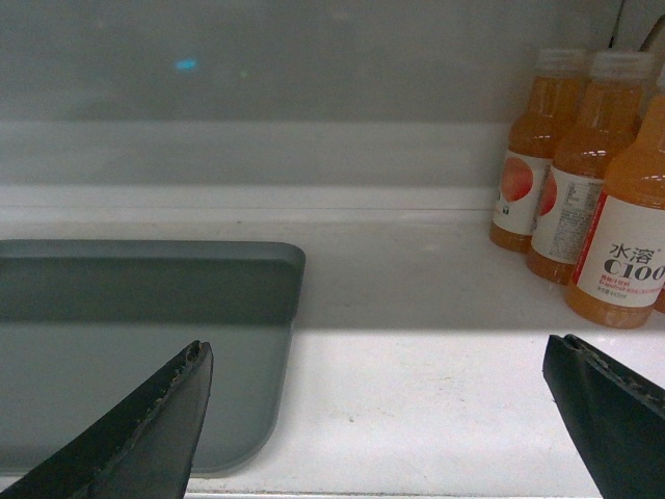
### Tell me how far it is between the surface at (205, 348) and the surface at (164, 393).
21mm

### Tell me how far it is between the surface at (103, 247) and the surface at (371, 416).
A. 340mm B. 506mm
A.

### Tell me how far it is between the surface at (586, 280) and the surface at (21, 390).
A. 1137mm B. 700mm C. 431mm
C.

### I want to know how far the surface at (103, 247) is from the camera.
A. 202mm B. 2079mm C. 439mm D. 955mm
C.

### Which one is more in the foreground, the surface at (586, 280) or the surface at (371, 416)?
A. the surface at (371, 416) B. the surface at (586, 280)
A.

